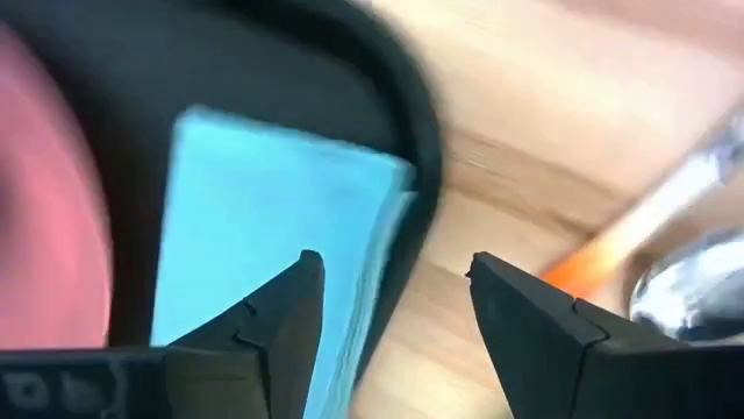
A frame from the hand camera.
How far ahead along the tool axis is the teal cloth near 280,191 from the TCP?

0.074 m.

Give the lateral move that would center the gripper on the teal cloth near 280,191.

0.053 m to the left.

